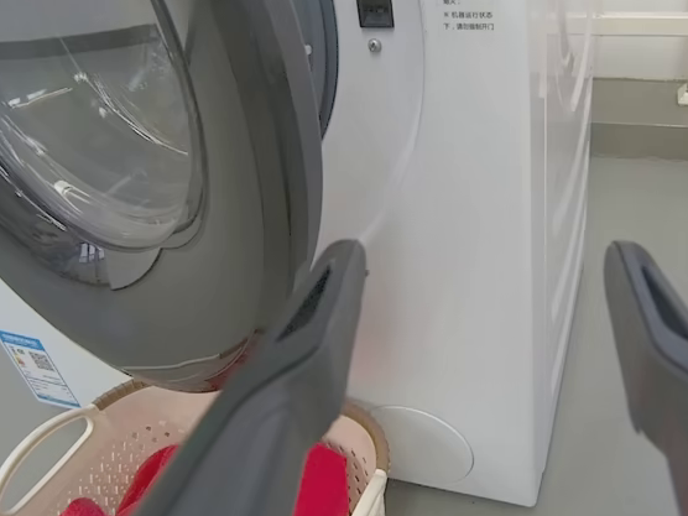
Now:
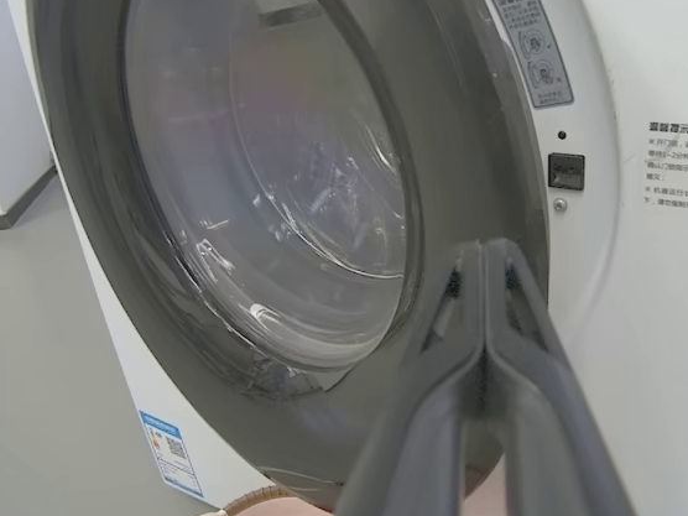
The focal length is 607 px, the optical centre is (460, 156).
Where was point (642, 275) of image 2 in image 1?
[452, 104]
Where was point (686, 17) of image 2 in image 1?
out of view
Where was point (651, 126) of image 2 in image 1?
out of view
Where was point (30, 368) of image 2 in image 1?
out of view
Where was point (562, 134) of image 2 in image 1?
out of view
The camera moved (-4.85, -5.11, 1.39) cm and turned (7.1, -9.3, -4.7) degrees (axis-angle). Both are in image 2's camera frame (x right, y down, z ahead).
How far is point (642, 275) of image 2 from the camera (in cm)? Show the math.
Same point in image 1: (452, 104)
Lens distortion: small
Corrected for the turn = (452, 104) rotated by (-7.1, 9.3, 4.7) degrees = (552, 183)
Disparity in y = 183 - 275 = -92 px
Pixels from centre = 183 - 156 = 27 px
Depth = (focal length × move down - pixels from centre × move ahead) / disparity = (607 × (-5.11) - 27 × 1.39) / (-92) = (-3101.77 - 37.53) / (-92) = -3139.3 / (-92) = 34.1 cm
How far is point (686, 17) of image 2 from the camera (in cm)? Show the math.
Same point in image 1: out of view, so can't triangulate
Depth ≈ 28.8 cm
